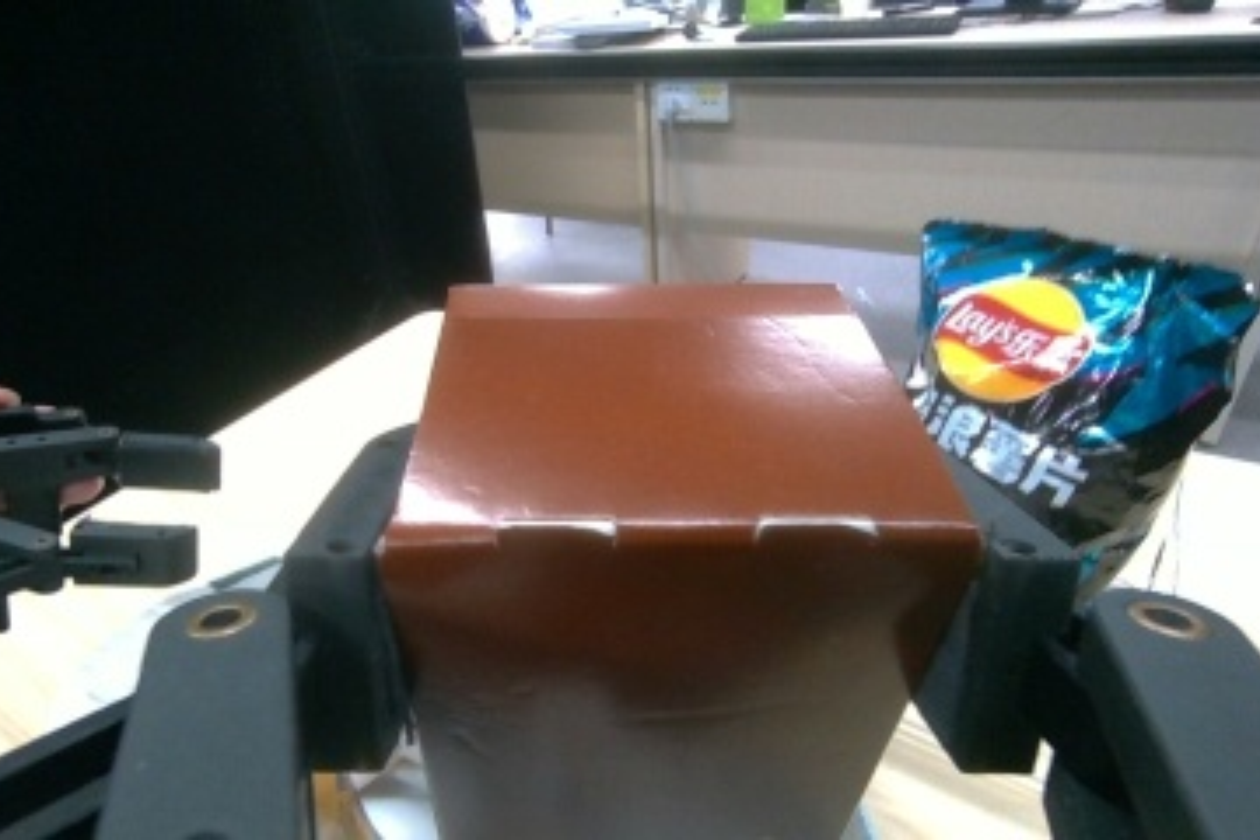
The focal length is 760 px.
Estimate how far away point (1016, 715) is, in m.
0.07
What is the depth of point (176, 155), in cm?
130.6
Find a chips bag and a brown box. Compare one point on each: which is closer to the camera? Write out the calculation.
Chips bag: pixel (1072, 376), depth ≈ 30.7 cm
Brown box: pixel (684, 544), depth ≈ 6.7 cm
Compare the depths: 6.7 < 30.7
Answer: brown box
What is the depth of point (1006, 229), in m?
0.35
